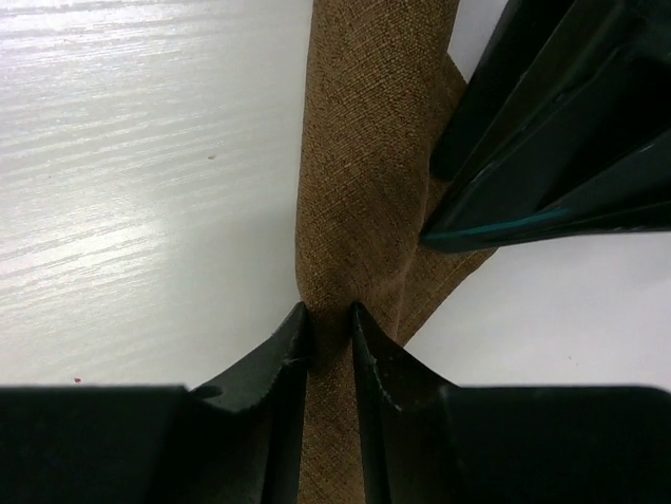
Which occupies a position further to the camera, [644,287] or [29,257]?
[644,287]

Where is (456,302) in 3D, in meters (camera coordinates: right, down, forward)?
(0.058, 0.024, 0.200)

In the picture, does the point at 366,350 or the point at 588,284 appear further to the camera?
the point at 588,284

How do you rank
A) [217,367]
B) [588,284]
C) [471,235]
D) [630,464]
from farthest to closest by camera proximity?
[588,284], [217,367], [471,235], [630,464]

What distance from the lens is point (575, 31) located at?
0.084m

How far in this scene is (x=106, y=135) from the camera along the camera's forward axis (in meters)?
0.135

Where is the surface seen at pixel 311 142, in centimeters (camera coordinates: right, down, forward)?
(-0.8, -3.7, 14.1)

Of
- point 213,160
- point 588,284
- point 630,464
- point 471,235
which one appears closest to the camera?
point 630,464

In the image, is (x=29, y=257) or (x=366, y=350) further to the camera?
(x=29, y=257)

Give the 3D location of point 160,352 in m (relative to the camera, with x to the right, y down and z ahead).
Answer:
(-0.068, 0.039, 0.161)

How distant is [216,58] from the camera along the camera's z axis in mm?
139

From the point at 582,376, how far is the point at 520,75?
0.188 metres

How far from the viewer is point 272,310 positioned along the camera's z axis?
0.559 feet

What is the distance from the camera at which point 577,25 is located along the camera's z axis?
0.083 metres

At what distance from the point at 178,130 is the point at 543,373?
0.219m

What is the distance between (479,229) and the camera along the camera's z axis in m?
0.125

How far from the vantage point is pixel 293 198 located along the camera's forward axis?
160 mm

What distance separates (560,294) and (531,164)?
138mm

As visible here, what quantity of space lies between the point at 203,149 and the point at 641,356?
0.898 feet

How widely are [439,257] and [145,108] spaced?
13.0cm

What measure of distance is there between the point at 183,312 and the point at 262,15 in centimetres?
11.0

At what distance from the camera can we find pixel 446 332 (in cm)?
20.3

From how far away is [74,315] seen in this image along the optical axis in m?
0.148
